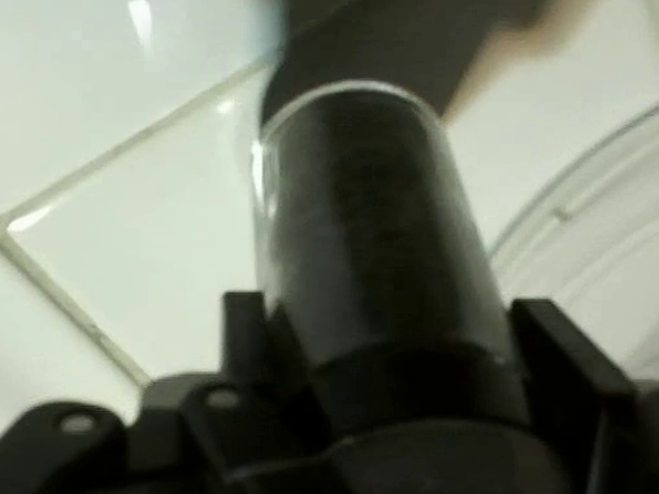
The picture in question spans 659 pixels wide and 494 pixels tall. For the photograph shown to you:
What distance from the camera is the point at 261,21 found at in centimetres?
20.2

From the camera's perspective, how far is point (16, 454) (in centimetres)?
10.9

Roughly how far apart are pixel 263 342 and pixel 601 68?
122mm

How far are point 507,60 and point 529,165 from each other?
31 millimetres

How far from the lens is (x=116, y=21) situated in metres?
0.193

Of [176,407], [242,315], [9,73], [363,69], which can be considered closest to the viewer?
[176,407]

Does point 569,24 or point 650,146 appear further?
point 650,146

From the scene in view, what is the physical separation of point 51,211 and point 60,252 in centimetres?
1.2

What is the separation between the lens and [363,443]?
128mm

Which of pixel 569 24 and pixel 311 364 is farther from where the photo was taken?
pixel 569 24

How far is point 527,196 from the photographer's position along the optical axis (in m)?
0.248

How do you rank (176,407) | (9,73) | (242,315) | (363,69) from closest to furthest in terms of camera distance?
(176,407)
(242,315)
(9,73)
(363,69)

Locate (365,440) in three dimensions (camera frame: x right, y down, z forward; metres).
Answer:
(0.005, 0.026, 0.128)

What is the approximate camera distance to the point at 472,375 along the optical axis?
0.137m

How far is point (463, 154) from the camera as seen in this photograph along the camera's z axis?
0.235m

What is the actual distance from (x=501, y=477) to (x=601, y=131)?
0.128 m

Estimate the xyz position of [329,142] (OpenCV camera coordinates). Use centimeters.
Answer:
(0.0, -2.0, 18.4)

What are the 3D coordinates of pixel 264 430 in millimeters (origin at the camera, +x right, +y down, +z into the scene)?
(-8, 23, 119)

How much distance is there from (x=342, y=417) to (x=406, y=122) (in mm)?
77

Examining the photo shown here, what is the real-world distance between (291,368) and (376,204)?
37mm

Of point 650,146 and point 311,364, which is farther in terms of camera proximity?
point 650,146

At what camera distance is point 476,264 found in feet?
0.537

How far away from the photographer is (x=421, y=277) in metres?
0.152
